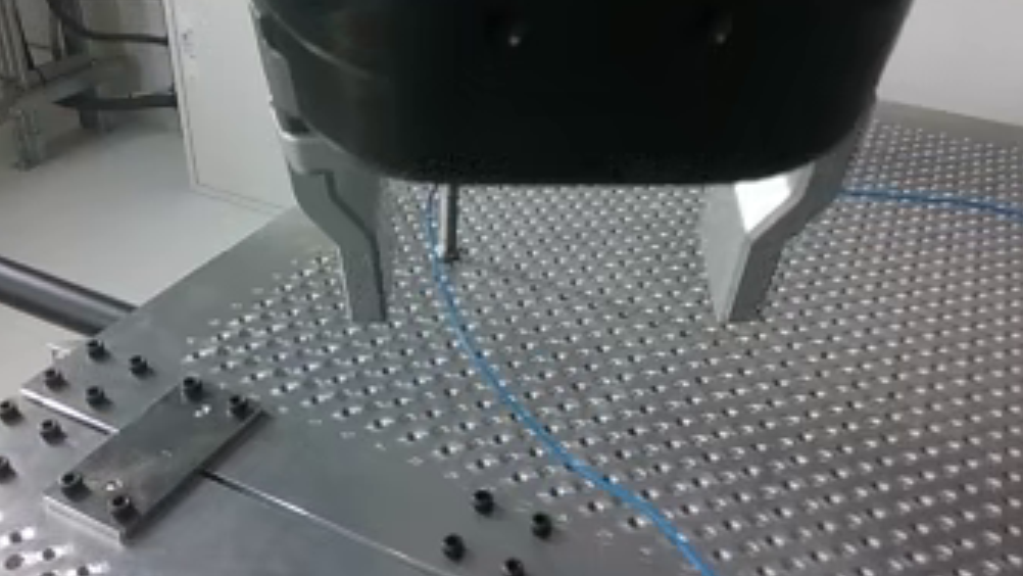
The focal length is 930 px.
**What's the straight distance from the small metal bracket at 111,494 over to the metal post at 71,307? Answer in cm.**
22.2 cm

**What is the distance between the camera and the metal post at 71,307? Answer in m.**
0.612 m

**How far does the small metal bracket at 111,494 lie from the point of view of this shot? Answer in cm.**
42.9 cm

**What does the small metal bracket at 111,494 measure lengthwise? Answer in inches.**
3.7 in

